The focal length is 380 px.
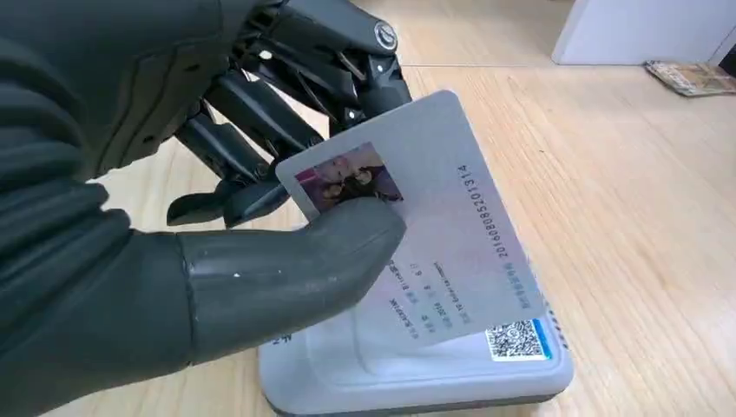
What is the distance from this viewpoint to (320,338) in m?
0.15

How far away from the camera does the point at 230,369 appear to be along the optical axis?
15.9cm

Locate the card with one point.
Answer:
(426, 234)

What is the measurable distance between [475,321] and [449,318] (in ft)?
0.03

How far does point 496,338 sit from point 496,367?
0.037 ft

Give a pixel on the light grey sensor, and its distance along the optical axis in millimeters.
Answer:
[435,382], 140 millimeters

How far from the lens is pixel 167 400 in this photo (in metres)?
0.15

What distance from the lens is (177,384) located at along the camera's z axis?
0.15 metres

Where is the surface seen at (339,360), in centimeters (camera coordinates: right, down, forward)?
(-1.0, 5.7, 14.3)

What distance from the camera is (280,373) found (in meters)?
0.14

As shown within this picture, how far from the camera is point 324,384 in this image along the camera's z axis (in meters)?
0.14

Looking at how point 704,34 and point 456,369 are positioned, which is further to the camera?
point 704,34

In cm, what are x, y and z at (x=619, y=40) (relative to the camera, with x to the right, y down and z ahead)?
(24.3, -16.5, 36.0)

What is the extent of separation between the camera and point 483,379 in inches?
5.51

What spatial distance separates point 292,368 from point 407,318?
0.05 meters

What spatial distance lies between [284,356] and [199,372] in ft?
0.14

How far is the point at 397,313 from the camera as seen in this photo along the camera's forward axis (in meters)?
0.14
